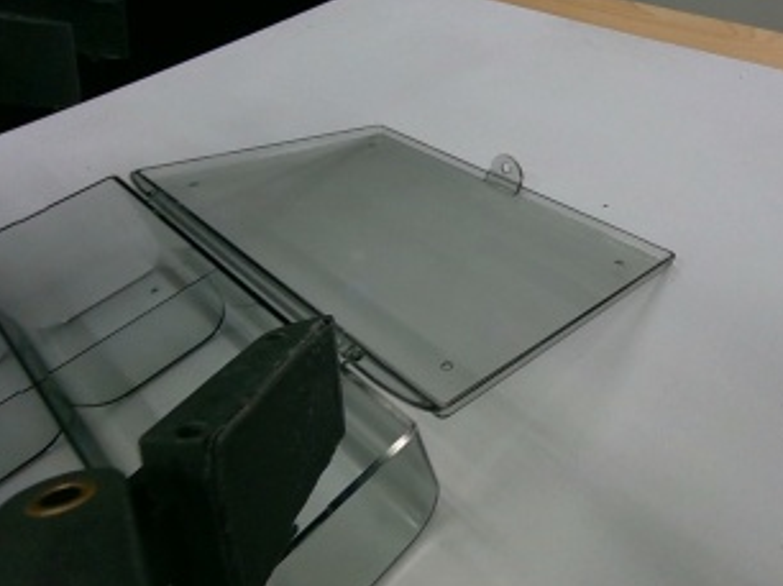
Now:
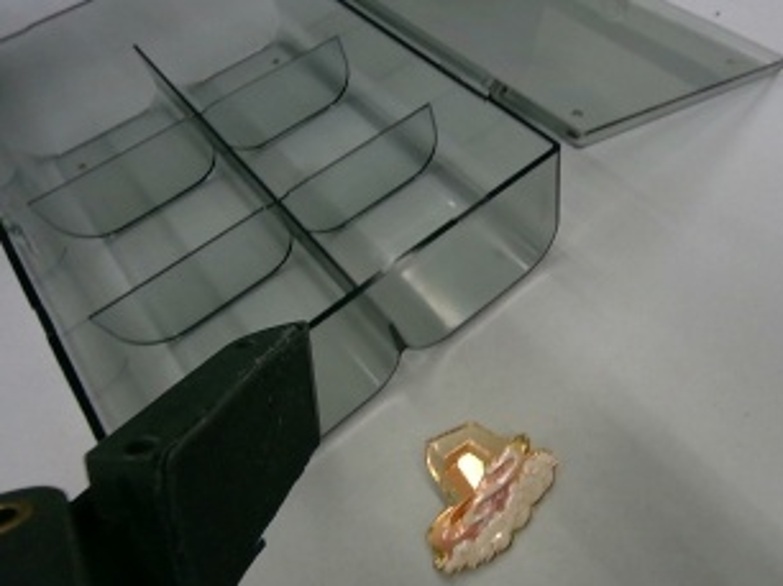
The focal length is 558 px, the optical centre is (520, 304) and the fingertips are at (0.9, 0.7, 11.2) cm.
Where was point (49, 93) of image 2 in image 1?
out of view
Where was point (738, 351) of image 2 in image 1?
out of view
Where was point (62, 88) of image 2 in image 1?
out of view
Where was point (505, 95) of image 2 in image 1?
[361, 364]
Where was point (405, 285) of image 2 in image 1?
out of view
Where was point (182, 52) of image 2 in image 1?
[44, 296]
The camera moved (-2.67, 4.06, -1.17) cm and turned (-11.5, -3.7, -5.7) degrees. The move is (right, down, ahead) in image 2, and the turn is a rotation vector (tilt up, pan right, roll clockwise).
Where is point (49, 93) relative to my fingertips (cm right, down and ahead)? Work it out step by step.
Same point in image 1: out of view, so can't triangulate
Depth by eye ~ 21.0 cm
Right of the camera ~ -17.9 cm
Down from the camera ~ -8.0 cm
From the fingertips = (right, down, depth) - fingertips = (-17.9, -8.0, 21.0) - (0.9, 0.7, 11.2) = (-18.8, -8.7, 9.8) cm
Between the fingers? no
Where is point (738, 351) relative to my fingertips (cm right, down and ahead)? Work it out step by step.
Same point in image 1: out of view, so can't triangulate
Depth by eye ~ 15.6 cm
Right of the camera = (x - centre x) * depth / focal length = (738 - 520) * 15.6 / 558 = 6.1 cm
Down from the camera = (y - centre y) * depth / focal length = (351 - 304) * 15.6 / 558 = 1.3 cm
From the fingertips = (right, down, depth) - fingertips = (6.1, 1.3, 15.6) - (0.9, 0.7, 11.2) = (5.2, 0.6, 4.4) cm
Between the fingers? no
